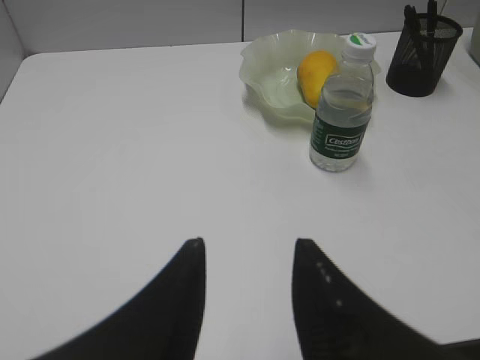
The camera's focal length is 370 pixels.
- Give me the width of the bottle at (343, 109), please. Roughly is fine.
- Roughly 6 cm.
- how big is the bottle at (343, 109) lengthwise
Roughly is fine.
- I'd put the bottle at (343, 109) at 17 cm.
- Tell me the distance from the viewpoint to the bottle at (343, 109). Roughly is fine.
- I'd estimate 41 cm.
